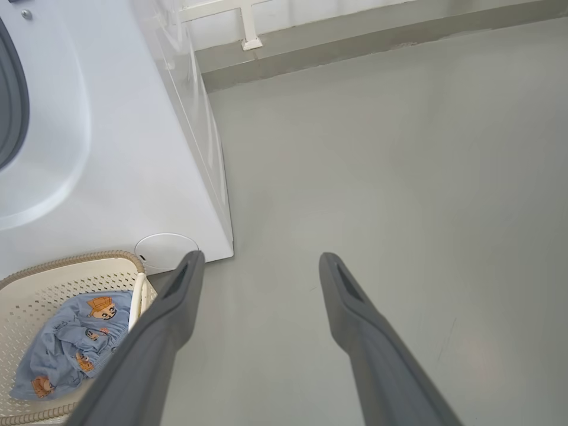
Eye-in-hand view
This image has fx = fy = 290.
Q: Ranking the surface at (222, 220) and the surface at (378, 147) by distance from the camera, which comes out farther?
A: The surface at (378, 147) is farther.
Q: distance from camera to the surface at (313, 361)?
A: Somewhere near 0.431 m.
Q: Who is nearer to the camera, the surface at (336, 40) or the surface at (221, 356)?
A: The surface at (221, 356), by the look of it.
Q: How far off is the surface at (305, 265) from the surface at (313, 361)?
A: My estimate is 0.157 m.
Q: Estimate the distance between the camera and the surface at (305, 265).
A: Looks like 0.532 m.
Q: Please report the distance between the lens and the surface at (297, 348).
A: Somewhere near 0.444 m.
